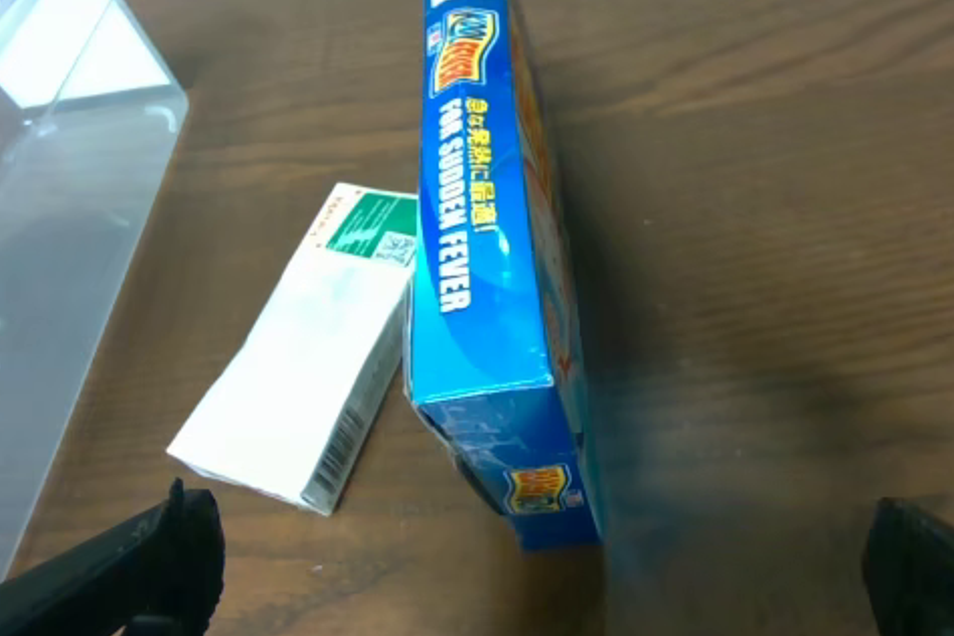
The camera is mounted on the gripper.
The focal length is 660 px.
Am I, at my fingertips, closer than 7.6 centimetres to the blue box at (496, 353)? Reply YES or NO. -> YES
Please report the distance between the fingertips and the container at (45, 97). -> Close to 290 millimetres.
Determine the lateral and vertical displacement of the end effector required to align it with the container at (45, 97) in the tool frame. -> Shift 204 millimetres left and 40 millimetres up.
